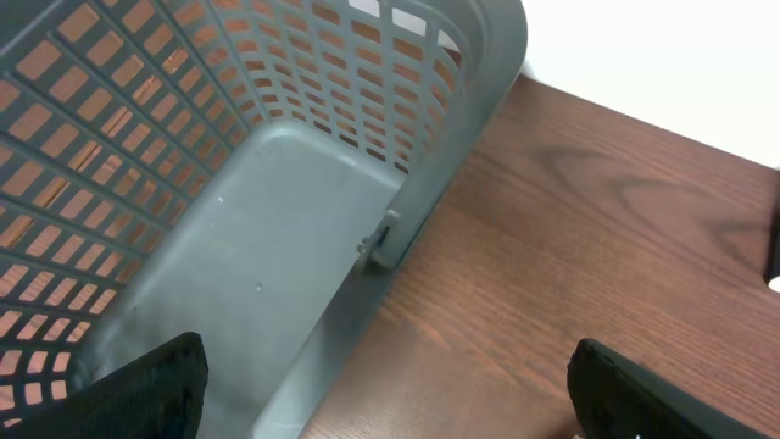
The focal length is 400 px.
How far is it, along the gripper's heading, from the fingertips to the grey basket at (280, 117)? 39.3 cm.
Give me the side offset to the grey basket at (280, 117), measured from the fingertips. Left 13.1 cm.
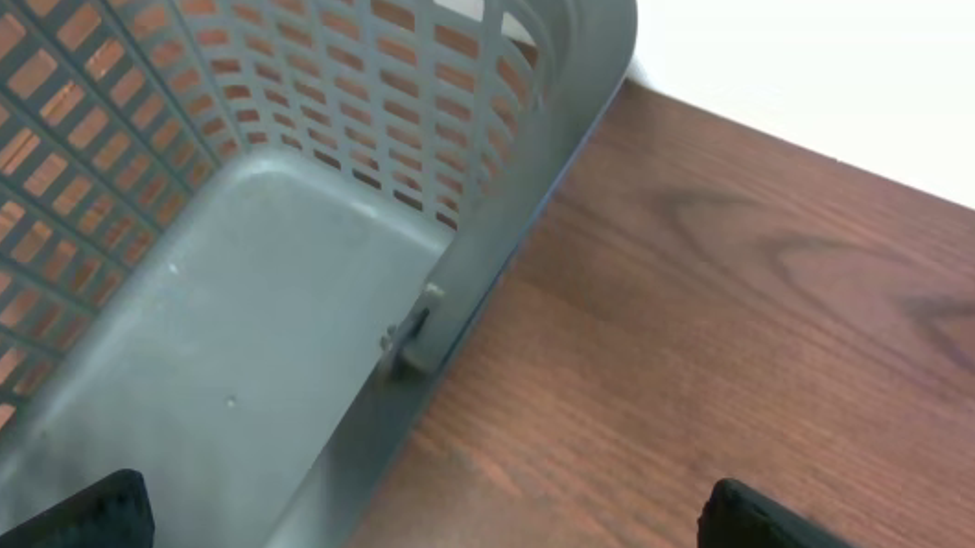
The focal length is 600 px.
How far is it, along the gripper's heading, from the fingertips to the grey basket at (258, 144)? 39.3 cm.
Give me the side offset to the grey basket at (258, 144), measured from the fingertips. Left 13.5 cm.
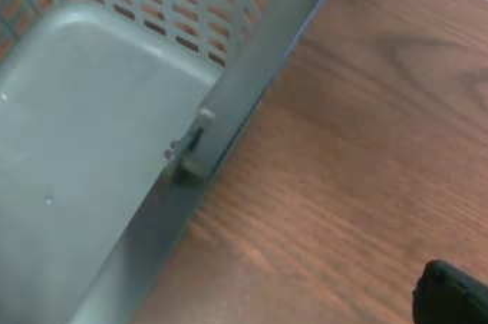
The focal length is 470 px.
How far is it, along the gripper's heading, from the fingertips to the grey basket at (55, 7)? 39.2 cm.
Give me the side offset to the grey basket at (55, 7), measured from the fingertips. Left 15.2 cm.
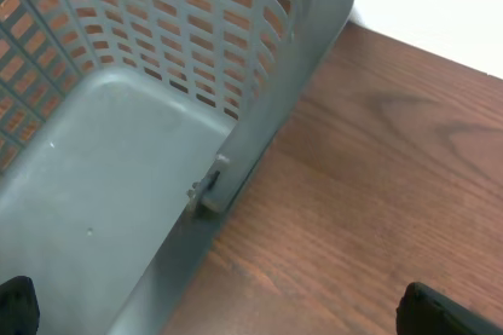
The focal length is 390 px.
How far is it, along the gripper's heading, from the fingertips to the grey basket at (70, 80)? 37.4 cm.
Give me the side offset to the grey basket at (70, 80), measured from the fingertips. Left 17.5 cm.
